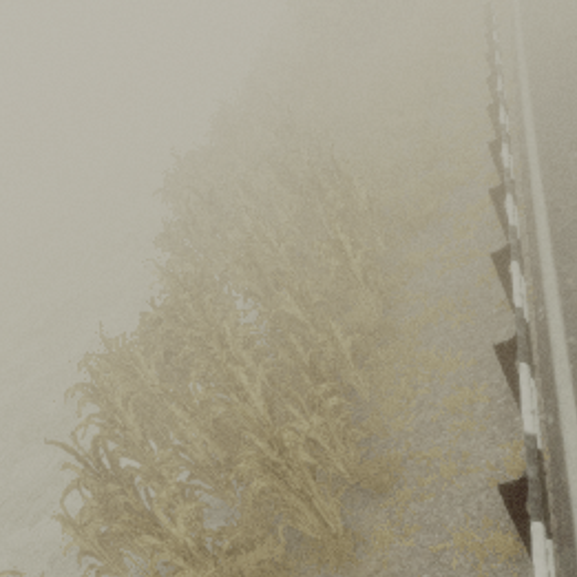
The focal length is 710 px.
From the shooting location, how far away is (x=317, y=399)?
7494 mm

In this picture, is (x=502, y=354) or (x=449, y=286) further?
(x=449, y=286)

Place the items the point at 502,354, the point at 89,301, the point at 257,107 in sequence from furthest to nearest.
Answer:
1. the point at 257,107
2. the point at 89,301
3. the point at 502,354

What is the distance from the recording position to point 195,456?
343 inches

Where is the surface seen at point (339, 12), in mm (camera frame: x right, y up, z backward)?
(2079, 10759, -29753)

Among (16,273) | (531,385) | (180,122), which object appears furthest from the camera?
(180,122)

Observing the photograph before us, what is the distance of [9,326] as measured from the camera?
23.7m

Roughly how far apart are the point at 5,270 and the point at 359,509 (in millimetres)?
28285

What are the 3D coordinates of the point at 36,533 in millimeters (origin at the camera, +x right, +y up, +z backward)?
(-4065, -3999, -11128)

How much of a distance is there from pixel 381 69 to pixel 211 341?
63.3 ft

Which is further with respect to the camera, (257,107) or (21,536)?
(257,107)

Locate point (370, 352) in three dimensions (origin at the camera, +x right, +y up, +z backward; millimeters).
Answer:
(1159, -940, -9863)

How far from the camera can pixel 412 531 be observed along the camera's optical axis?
6.80 meters

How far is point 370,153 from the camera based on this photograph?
17.1m

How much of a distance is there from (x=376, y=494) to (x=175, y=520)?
2.21 metres

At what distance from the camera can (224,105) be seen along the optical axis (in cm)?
2904

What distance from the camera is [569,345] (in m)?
7.92

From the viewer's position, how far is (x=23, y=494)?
12604 mm

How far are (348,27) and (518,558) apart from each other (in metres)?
27.0

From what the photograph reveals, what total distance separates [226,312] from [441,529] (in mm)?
7123

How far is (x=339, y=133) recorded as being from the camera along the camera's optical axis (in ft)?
71.0

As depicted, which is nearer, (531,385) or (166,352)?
(531,385)

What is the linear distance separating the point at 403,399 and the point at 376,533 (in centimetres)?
237
